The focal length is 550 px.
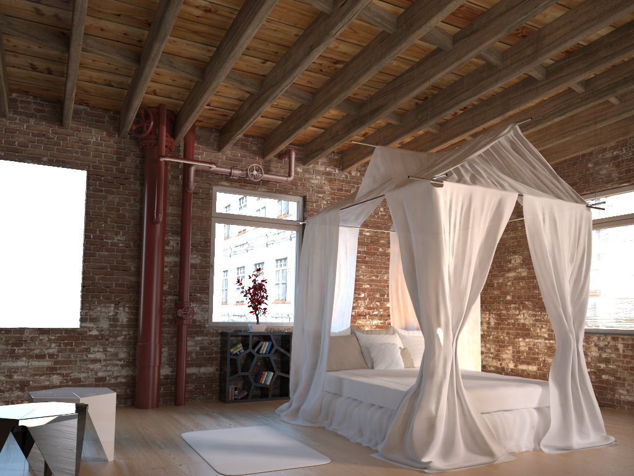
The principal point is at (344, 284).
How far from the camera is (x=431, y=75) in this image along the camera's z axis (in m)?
5.02

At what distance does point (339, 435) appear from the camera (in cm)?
489

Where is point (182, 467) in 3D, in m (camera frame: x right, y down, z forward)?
(-1.12, 1.27, 3.80)

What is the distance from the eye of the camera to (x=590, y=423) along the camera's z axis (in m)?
4.76

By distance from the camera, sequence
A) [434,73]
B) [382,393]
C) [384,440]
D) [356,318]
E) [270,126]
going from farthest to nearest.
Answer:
[356,318]
[270,126]
[434,73]
[382,393]
[384,440]

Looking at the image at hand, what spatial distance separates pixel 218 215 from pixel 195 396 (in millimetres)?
2257

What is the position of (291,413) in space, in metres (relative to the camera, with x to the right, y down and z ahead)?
(-0.52, 1.29, 5.52)

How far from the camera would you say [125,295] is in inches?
247

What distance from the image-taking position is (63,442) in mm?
3112

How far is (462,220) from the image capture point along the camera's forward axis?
4.21 m

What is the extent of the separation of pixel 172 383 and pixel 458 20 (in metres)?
4.90

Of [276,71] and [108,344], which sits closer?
[276,71]

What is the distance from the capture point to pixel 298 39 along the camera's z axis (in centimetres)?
479

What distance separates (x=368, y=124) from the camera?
19.9ft

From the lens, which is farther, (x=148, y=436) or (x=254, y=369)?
(x=254, y=369)

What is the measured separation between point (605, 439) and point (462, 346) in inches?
77.3

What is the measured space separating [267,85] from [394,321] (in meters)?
3.00

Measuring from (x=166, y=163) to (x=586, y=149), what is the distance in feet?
17.0

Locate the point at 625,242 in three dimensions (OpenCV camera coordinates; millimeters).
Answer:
(3388, -514, 6593)

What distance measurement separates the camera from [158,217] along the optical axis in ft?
19.8

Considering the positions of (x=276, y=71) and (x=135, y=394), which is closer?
(x=276, y=71)

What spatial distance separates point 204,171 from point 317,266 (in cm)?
223

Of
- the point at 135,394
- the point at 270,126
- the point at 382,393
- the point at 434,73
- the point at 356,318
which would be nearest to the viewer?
the point at 382,393
